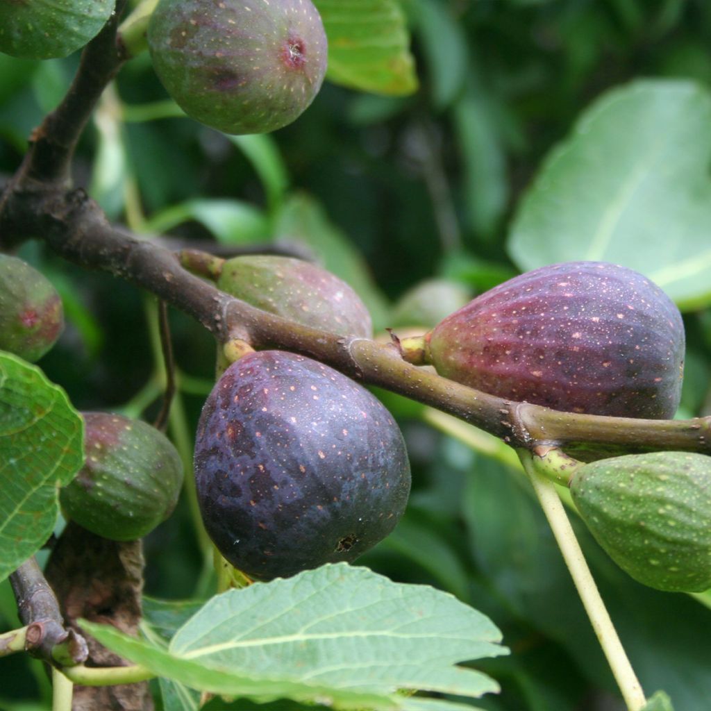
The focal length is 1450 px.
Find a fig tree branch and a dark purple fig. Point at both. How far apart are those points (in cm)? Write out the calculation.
Fig tree branch: pixel (44, 619), depth ≈ 28.6 cm
Dark purple fig: pixel (569, 343), depth ≈ 30.2 cm
Offset in the image plane ≈ 11.9 cm
Depth offset = 30.2 − 28.6 = 1.6 cm
Straight-line distance = √(offset in the image plane² + depth offset²) = √(11.9² + 1.6²) = 12.0 cm
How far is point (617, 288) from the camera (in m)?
0.308
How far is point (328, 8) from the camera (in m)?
0.414
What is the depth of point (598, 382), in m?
0.300
